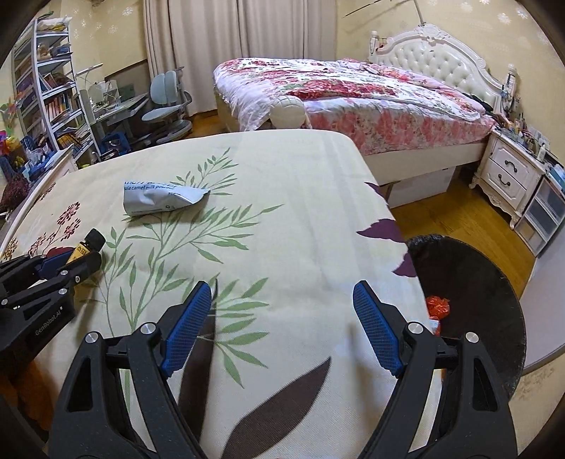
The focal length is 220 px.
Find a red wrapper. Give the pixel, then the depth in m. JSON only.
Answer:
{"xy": [438, 305], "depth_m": 0.245}

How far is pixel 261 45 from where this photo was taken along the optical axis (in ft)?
6.58

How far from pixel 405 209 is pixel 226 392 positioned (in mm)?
1270

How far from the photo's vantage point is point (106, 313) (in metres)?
0.12

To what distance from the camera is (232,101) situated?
721 millimetres

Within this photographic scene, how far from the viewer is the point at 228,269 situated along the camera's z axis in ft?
0.50

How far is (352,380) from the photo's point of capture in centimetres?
9.8

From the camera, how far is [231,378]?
0.10 meters

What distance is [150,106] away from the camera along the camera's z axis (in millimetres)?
1965

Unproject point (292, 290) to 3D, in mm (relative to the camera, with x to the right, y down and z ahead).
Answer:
(6, 41, 140)

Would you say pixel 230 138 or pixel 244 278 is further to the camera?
pixel 230 138

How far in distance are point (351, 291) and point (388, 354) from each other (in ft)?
0.24

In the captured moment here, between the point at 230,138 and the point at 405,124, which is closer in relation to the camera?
the point at 230,138

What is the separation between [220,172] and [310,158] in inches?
4.38

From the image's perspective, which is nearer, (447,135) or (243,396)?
(243,396)

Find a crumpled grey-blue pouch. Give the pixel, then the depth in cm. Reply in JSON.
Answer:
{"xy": [161, 200], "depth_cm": 18.2}

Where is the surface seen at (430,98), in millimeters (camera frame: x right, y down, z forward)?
(747, -653, 764)

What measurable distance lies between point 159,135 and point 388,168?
2.34m

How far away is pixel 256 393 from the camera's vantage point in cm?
9.4

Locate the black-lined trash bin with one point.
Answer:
[473, 282]
